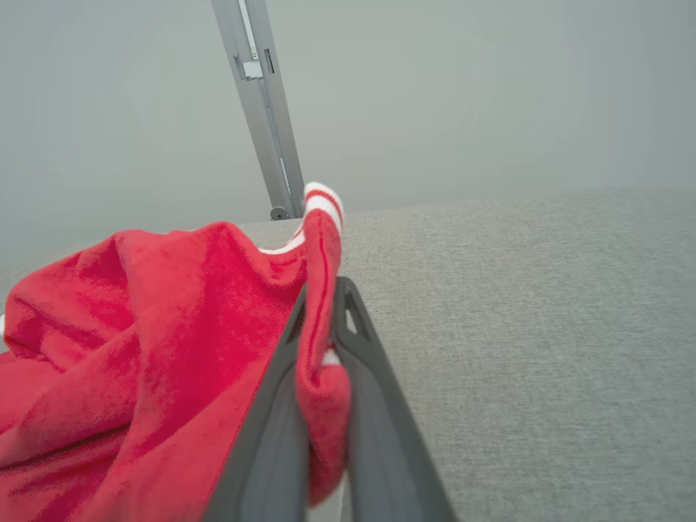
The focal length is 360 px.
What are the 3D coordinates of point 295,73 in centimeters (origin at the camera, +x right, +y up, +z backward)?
(-7.9, 28.4, -53.1)

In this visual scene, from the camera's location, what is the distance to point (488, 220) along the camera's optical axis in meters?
0.321

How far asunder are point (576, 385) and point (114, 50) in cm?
68.5

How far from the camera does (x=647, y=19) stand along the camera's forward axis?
45.8 centimetres

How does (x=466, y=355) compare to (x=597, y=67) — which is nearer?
(x=466, y=355)

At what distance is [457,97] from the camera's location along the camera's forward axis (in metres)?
0.539

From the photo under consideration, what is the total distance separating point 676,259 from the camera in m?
0.261

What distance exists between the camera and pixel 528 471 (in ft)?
0.527

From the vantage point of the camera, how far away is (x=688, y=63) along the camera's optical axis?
19.08 inches

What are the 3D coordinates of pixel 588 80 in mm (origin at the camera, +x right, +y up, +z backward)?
(332, 250, -511)

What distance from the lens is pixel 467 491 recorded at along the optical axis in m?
0.156

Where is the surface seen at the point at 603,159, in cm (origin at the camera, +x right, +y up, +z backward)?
(39.6, 15.8, -57.9)

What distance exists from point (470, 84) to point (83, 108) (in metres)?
0.624

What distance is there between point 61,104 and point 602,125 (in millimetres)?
861

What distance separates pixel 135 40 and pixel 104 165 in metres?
0.238

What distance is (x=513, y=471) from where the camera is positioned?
16.1cm

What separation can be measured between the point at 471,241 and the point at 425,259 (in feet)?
0.142

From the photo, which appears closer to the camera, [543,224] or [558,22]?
[543,224]

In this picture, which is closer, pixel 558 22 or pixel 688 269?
pixel 688 269

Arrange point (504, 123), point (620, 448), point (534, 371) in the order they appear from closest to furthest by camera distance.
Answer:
point (620, 448) < point (534, 371) < point (504, 123)

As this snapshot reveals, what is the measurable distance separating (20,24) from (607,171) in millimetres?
940

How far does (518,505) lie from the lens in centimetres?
15.1

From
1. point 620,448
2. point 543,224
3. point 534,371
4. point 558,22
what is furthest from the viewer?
point 558,22
